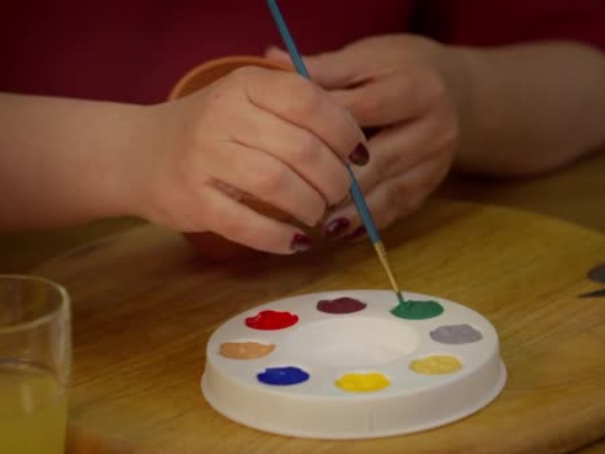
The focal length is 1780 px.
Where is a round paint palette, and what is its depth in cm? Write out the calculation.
Position in the image: (354, 364)
Edge pixels: (204, 372), (501, 362)
Apparent span = √((501 − 204)² + (372 − 362)²) = 297 px
Physical span ≈ 14.3 cm
Distance = focal length × physical span / apparent span = 1780 × 14.3 / 297 = 85.7 cm
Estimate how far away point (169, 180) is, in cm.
95.2
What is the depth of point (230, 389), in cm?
84.8
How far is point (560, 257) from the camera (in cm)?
103.8
